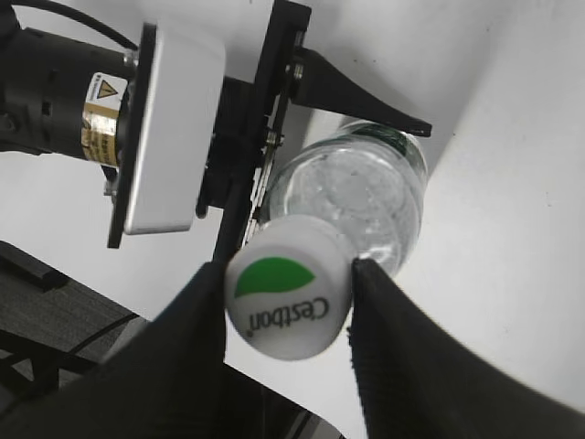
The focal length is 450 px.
The white cap at (288, 296) — how wide is it in reality in cm?
About 3.1 cm.
Please tell me the depth of the white cap at (288, 296) as seen from the camera. Measure in cm.
It's roughly 10.6 cm from the lens.
